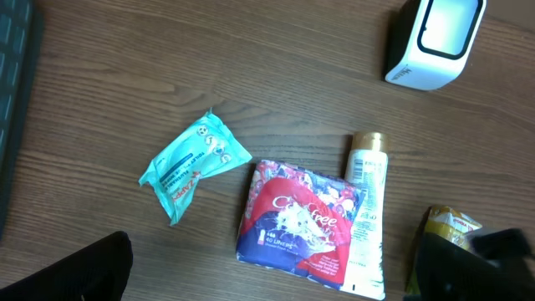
For the fingertips to be even with the teal packet, the arm must advance 9 inches.
For the fingertips to be even with the white printed plastic tube, the arm must advance 9 inches.
The left/right displacement of the white printed plastic tube relative to the tool tip is 5 inches right.
